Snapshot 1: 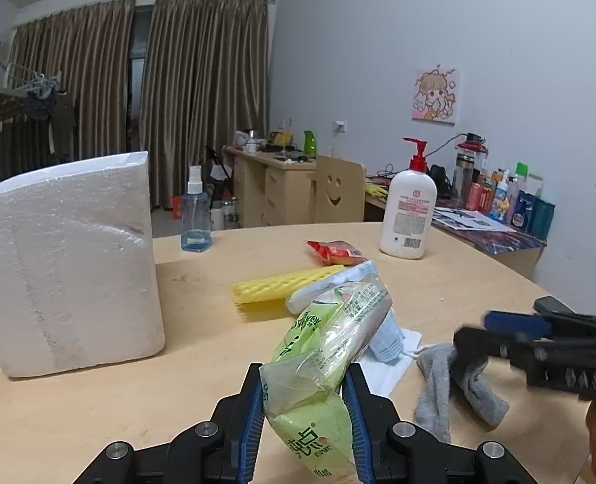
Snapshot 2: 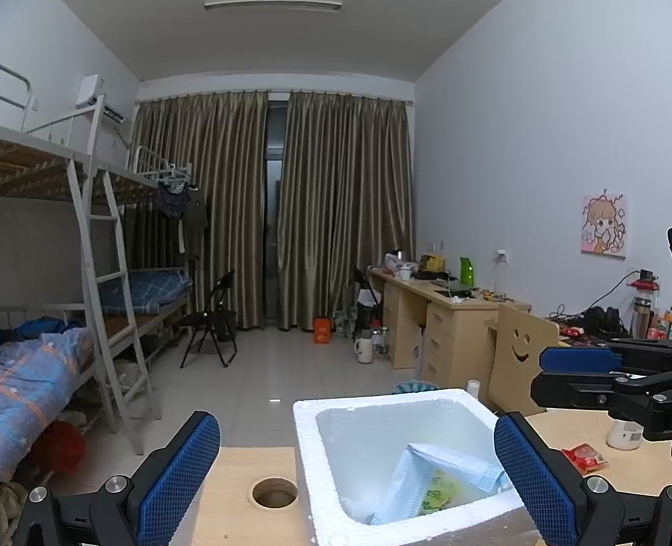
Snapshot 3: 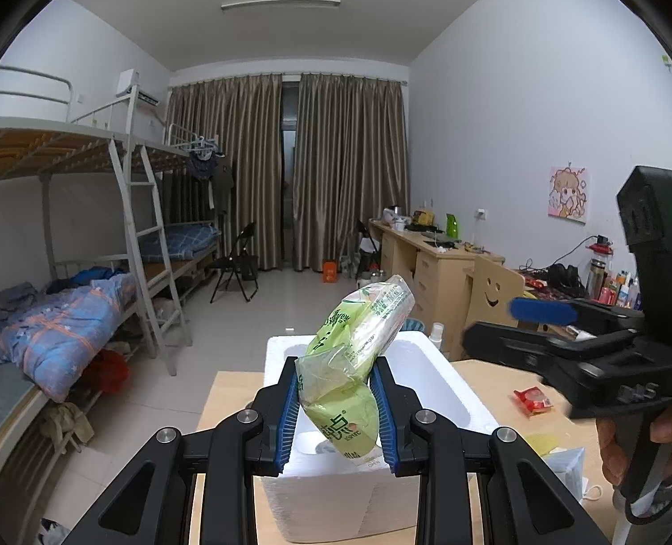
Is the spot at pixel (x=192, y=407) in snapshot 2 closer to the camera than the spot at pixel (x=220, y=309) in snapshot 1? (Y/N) N
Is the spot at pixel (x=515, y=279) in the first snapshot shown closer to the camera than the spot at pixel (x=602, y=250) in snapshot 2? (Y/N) Y
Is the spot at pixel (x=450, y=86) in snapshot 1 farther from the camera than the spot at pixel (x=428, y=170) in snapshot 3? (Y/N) N
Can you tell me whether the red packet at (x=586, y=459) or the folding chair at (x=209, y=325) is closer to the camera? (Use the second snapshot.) The red packet
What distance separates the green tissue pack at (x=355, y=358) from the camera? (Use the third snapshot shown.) 0.103 meters
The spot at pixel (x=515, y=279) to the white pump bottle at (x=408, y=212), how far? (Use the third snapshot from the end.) 0.261 meters
